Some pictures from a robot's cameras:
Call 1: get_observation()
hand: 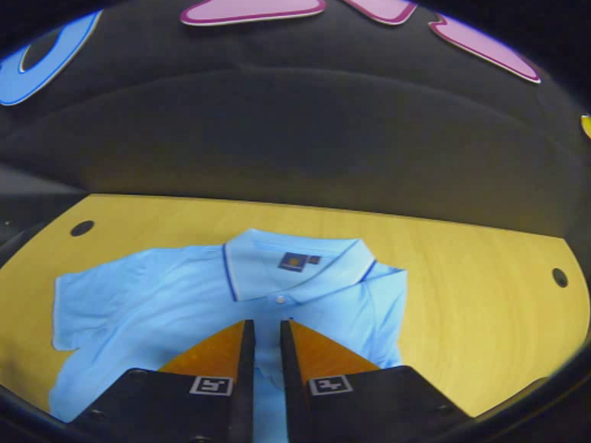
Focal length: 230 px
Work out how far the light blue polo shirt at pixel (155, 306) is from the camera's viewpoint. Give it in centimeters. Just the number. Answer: 20.6
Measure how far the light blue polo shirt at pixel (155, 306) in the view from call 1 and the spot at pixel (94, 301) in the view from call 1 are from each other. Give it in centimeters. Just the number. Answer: 10.2
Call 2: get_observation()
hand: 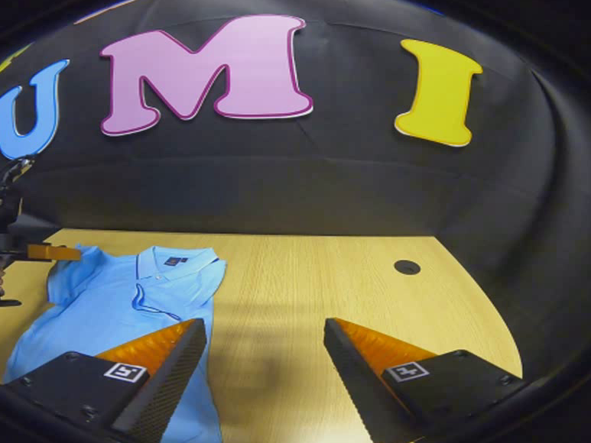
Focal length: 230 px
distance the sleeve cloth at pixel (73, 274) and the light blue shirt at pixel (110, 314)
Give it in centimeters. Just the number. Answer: 17.4
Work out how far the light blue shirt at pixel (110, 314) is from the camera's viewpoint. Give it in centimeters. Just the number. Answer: 25.5
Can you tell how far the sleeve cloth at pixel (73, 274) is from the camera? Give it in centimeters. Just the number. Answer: 29.1
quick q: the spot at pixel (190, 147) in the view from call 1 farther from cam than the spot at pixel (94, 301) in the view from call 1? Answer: yes
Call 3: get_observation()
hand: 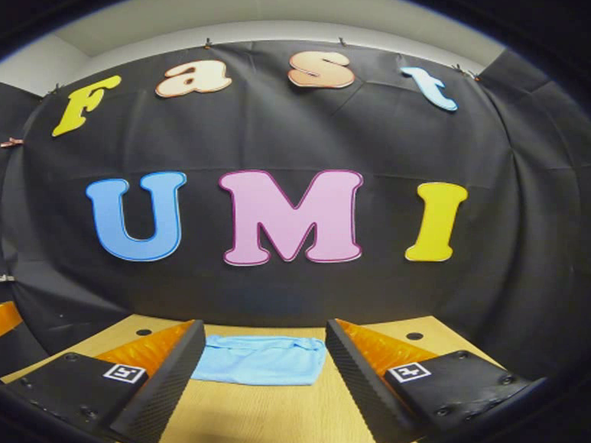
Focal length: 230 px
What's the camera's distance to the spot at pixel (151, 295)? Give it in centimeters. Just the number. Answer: 60.8
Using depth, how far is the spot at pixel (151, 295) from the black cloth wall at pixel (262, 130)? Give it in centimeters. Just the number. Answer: 66.4
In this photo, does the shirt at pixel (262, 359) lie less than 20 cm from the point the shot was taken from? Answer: no
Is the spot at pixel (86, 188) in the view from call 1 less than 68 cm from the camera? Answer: yes
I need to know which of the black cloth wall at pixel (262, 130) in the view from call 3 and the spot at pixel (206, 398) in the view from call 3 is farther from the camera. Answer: black cloth wall at pixel (262, 130) in the view from call 3
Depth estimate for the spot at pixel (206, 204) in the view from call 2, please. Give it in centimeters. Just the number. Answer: 47.2
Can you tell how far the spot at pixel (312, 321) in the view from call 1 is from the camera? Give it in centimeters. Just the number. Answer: 21.0
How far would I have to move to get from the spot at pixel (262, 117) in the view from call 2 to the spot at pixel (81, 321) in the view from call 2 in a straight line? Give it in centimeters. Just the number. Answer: 51.0
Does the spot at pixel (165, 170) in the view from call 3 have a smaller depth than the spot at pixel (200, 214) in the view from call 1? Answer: no
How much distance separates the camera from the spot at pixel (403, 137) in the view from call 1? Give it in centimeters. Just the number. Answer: 24.5
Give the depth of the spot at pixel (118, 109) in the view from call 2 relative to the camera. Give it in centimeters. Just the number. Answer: 27.1
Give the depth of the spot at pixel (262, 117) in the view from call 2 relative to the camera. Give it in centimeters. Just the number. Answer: 34.0
